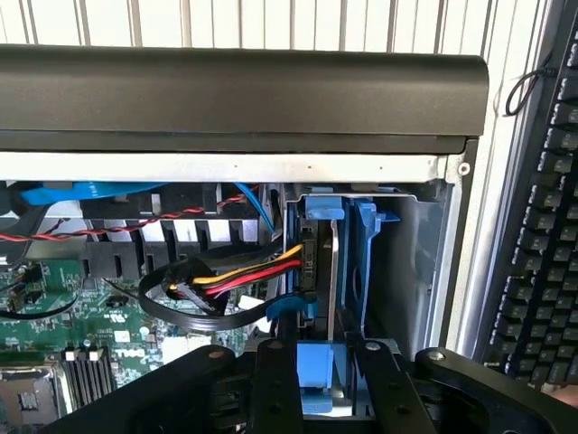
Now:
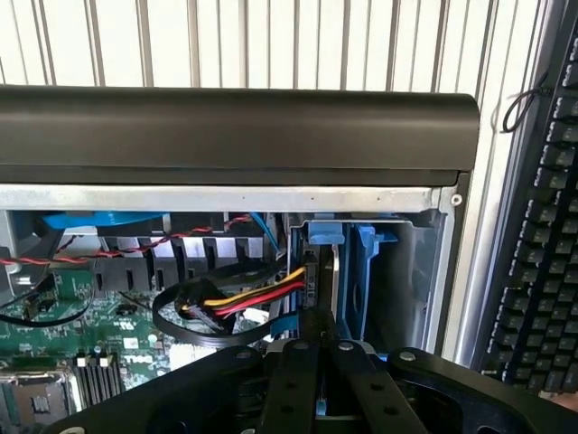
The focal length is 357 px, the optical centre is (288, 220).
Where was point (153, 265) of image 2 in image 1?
[142, 249]
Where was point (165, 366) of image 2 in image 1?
[158, 360]
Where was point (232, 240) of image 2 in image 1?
[225, 222]
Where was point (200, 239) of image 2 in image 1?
[192, 221]
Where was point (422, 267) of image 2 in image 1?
[426, 247]
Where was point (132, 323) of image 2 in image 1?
[123, 315]
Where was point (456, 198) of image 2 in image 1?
[464, 167]
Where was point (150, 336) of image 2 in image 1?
[142, 329]
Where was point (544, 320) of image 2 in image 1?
[548, 310]
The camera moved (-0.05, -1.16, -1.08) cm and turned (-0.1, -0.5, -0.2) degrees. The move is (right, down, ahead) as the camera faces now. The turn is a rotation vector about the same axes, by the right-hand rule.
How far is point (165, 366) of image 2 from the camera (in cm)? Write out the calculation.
In image 1: (158, 360)
Lens distortion: small
Corrected for the turn = (158, 360) rotated by (0.1, 0.5, 0.2) degrees = (161, 358)
Disparity in y = 358 - 366 = -8 px, too small to triangulate
Estimated depth ~ 34.9 cm
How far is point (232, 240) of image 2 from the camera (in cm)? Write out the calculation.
In image 1: (225, 222)
Lens distortion: small
Corrected for the turn = (225, 222) rotated by (0.1, 0.5, 0.2) degrees = (228, 221)
Disparity in y = 221 - 240 = -19 px
Pixels from centre = 221 - 220 = 1 px
Depth = (focal length * move down - pixels from centre * move ahead) / disparity = (357 * (-1.16) - 1 * (-1.08)) / (-19) = (-414.12 - (-1.08)) / (-19) = -413.04 / (-19) = 21.7 cm
